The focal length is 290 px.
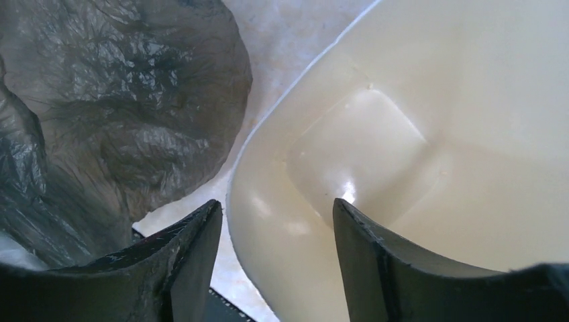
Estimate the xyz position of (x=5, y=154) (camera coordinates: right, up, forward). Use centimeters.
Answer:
(-35.3, 1.1, 36.2)

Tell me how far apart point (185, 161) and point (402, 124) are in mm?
269

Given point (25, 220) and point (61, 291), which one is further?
point (25, 220)

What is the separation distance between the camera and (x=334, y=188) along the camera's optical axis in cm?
37.9

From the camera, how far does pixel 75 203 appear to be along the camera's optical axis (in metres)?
0.37

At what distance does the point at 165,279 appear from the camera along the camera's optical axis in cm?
7.7

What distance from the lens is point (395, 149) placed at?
1.233ft

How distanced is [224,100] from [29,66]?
273mm

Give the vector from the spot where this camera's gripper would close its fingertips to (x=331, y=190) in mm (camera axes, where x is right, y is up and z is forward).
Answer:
(65, -16, 230)

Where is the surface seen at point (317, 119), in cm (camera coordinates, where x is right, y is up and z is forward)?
(4.1, 5.6, 37.2)

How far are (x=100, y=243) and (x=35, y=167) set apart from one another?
127mm

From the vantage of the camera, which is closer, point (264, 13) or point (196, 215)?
point (196, 215)

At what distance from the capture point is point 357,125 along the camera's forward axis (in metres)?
0.37

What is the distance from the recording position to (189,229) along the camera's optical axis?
0.10m

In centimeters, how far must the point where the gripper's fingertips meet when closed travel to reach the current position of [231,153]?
23.8

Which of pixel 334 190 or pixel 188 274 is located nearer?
pixel 188 274

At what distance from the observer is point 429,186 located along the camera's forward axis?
1.238ft

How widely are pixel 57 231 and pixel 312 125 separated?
36.1 cm

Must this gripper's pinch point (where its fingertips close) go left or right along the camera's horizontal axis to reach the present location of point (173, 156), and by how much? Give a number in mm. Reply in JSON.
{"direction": "left", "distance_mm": 111}

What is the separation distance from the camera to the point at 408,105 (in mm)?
356

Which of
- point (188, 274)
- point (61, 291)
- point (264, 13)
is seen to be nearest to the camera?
point (61, 291)

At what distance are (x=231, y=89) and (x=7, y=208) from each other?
0.34 meters

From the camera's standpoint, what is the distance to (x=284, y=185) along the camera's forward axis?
367mm

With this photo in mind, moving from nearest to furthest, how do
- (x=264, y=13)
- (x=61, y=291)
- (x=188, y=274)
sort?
(x=61, y=291) → (x=188, y=274) → (x=264, y=13)

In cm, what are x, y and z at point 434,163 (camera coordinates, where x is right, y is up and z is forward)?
(19.3, 0.0, 37.1)

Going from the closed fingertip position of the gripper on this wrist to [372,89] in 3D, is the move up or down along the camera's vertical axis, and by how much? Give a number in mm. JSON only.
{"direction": "up", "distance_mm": 113}

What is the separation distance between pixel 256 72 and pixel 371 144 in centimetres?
17.4
